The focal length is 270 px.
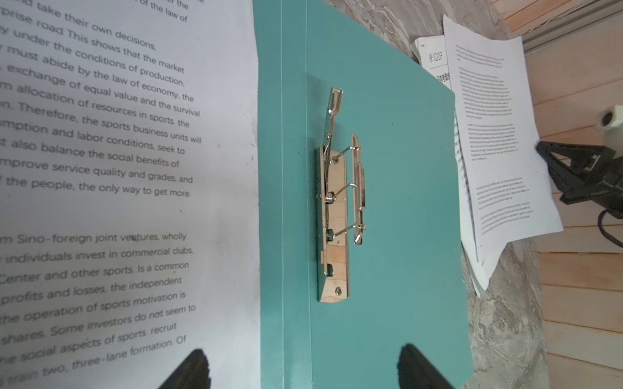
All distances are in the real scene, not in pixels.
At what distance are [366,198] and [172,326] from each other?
15.3cm

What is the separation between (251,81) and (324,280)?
122 mm

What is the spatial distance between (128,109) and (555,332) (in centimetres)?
81.3

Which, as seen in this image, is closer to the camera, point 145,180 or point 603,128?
point 145,180

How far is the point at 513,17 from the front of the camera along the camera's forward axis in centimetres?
59.2

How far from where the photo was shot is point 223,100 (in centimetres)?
14.6

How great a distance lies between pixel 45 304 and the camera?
0.305 ft

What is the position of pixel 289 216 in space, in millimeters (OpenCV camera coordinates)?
(-14, 13, 166)

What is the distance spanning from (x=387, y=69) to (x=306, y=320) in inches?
8.31

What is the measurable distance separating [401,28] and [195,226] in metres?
0.276

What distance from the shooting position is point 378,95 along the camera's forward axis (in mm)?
239

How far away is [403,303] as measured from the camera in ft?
0.764

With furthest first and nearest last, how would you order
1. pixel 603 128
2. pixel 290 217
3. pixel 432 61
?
pixel 603 128 → pixel 432 61 → pixel 290 217

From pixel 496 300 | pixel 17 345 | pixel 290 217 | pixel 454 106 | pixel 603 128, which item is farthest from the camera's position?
pixel 603 128

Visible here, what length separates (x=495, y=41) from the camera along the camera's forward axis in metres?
0.485

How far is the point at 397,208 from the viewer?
242 mm

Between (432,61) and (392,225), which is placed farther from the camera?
(432,61)

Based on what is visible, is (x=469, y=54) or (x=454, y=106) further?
(x=469, y=54)

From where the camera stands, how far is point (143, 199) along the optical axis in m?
0.117

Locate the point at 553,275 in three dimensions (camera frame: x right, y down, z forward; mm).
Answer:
(513, 162, 589)

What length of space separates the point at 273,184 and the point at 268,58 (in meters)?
0.073

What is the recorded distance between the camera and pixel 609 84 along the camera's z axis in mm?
566

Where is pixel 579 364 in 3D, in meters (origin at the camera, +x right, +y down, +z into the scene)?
(0.537, 0.318, 0.549)
